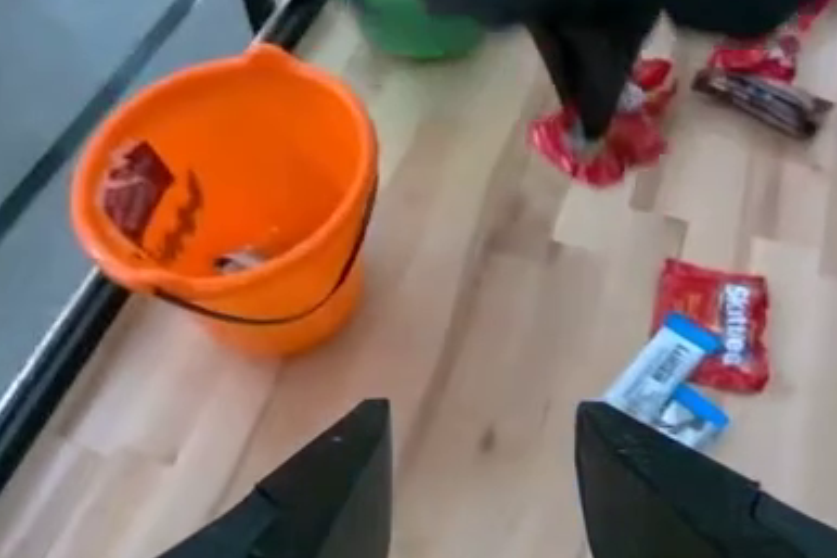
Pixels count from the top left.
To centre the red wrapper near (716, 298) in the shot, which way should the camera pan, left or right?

Right

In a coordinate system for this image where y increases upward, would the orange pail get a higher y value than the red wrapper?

Yes

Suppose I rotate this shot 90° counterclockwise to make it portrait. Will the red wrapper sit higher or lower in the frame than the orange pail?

Higher

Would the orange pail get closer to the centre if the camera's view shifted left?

Yes

